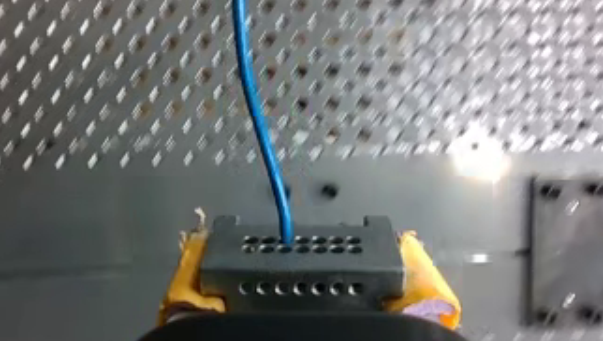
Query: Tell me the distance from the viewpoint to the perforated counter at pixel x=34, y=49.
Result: 34.8 centimeters
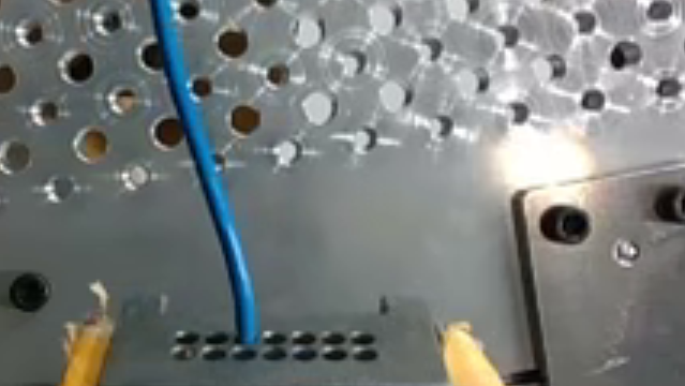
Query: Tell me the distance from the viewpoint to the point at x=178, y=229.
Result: 24.9 centimeters
